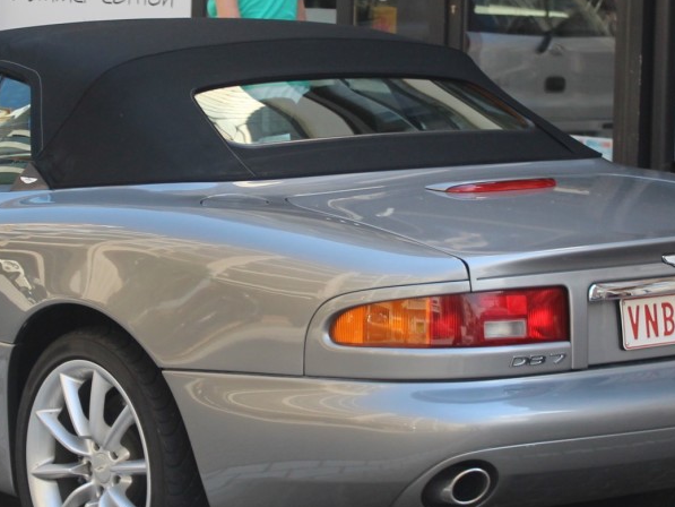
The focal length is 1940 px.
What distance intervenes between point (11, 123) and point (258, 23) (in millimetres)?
858

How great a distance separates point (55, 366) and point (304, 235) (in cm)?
82

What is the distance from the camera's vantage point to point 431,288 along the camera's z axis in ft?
14.0

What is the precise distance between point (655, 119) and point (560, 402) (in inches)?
204

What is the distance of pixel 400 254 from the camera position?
14.2 feet

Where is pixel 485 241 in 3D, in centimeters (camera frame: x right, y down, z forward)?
(33, -3, 440)

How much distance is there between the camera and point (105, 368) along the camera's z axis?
471cm

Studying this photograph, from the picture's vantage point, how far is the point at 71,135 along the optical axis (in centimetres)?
514

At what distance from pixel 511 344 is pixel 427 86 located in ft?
4.86

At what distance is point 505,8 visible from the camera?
10.3 m

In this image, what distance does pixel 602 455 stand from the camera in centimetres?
436

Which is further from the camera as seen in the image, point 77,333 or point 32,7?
point 32,7

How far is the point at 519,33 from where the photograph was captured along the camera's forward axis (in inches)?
403

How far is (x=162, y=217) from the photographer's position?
472 cm

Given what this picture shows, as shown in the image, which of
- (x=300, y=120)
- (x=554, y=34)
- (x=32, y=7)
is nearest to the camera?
(x=300, y=120)

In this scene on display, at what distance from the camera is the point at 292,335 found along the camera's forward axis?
4357 millimetres

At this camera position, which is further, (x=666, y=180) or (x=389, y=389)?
(x=666, y=180)

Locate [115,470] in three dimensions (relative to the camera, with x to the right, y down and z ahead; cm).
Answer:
(-54, 53, 474)

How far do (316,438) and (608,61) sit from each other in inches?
225

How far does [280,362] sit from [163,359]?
0.34 metres

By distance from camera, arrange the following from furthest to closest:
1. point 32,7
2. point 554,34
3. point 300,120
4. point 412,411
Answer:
1. point 32,7
2. point 554,34
3. point 300,120
4. point 412,411

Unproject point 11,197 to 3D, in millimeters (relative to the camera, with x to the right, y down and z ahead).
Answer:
(-870, -149, 5149)

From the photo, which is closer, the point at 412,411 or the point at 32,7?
the point at 412,411
